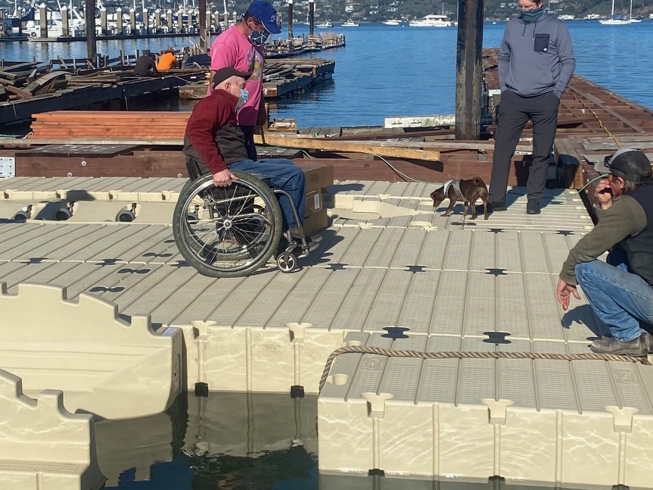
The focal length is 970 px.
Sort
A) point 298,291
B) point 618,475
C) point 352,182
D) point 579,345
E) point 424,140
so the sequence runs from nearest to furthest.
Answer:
1. point 618,475
2. point 579,345
3. point 298,291
4. point 352,182
5. point 424,140

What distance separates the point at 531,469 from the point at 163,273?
130 inches

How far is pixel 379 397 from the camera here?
4591 mm

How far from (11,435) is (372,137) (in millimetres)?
9577

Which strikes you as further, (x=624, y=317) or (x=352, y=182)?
(x=352, y=182)

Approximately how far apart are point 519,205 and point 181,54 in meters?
37.3

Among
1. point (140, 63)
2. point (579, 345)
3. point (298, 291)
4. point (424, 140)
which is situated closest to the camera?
point (579, 345)

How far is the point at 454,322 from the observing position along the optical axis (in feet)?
18.9

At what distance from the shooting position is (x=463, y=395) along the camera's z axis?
183 inches

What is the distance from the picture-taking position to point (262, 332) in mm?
5678

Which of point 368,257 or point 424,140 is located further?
point 424,140

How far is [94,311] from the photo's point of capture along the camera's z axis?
554 cm

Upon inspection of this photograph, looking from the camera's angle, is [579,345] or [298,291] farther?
[298,291]

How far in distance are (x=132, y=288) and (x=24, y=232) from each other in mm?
2353

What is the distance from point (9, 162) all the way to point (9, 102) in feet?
29.9

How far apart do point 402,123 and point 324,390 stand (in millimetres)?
15957

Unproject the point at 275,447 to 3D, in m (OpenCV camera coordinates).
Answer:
(-0.27, 1.06, 5.32)

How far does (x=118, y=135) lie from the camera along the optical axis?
47.4 ft

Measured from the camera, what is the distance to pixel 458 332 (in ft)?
18.3

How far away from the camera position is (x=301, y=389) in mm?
5725

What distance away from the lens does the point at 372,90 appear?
1842 inches

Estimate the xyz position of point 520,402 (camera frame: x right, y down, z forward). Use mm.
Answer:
(895, 713, 4544)

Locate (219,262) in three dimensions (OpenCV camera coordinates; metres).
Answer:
(-0.75, 0.11, 6.87)
